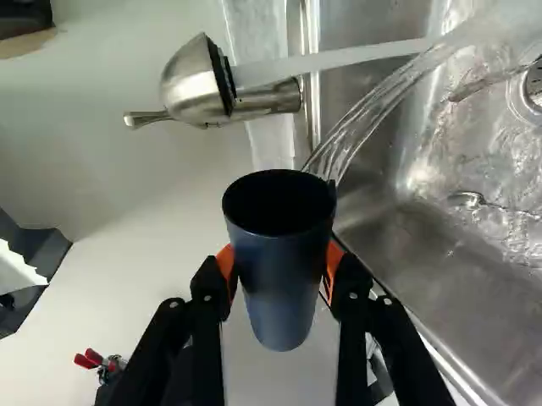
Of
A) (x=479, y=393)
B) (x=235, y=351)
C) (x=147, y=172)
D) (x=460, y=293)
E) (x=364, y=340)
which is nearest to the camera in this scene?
(x=364, y=340)

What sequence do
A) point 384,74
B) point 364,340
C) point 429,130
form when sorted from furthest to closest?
point 429,130
point 384,74
point 364,340

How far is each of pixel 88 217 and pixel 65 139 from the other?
0.160m

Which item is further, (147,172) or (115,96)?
(147,172)

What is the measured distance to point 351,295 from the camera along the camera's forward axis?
12.4 cm

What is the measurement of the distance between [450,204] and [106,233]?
718 mm

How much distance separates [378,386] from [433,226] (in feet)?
1.095

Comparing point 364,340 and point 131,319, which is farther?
point 131,319

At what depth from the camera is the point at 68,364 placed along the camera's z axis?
1.811ft

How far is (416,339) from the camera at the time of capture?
99 mm

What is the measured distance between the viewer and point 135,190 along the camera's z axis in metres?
0.430

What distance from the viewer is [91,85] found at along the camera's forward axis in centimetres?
32.5

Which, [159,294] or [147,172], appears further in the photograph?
[159,294]

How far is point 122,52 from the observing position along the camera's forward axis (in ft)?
1.050

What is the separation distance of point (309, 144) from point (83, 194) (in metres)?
0.456

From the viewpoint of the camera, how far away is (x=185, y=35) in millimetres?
339

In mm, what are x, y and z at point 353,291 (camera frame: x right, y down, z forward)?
(47, 50, 125)

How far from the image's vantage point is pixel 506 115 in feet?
0.912

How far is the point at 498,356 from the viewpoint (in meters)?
0.223

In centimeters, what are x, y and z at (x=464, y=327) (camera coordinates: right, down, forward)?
(24.4, 15.3, 25.8)

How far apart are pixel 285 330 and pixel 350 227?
12.27 inches

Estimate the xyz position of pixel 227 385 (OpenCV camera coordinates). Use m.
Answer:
(-0.107, 0.367, 0.422)

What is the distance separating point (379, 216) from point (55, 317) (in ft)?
2.734
